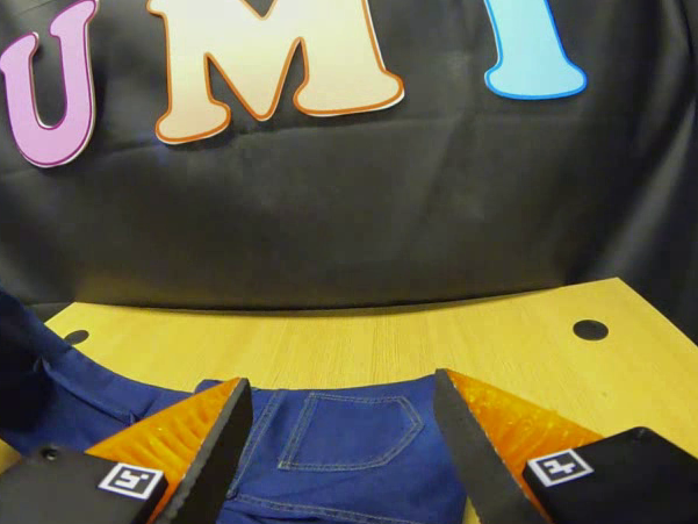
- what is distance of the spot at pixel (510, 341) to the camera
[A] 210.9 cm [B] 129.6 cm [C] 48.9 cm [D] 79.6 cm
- [C] 48.9 cm
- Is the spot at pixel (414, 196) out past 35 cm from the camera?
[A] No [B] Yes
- [B] Yes
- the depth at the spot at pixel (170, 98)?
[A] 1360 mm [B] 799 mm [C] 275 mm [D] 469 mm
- [D] 469 mm
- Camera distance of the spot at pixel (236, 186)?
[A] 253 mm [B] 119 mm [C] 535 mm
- [C] 535 mm
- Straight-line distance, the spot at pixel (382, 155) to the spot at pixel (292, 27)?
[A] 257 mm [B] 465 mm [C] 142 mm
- [A] 257 mm
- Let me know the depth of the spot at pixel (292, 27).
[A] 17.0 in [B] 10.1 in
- [A] 17.0 in
